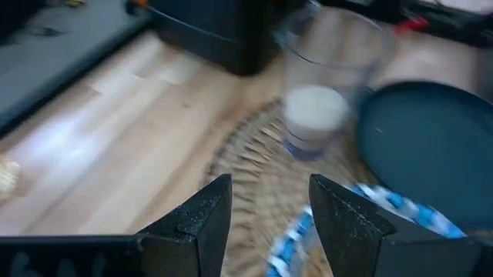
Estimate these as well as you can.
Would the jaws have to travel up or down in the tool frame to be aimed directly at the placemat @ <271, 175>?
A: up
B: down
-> B
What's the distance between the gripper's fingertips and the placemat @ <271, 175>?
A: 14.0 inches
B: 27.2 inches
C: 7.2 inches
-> C
